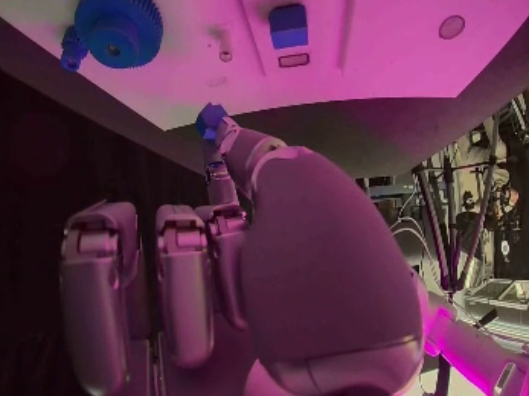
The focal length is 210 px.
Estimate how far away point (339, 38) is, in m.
0.132
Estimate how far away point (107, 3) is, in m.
0.080
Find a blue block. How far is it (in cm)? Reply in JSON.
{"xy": [287, 25], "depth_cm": 10.4}
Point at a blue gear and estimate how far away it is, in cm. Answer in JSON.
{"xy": [122, 26], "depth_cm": 9.1}
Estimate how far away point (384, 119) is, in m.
0.256
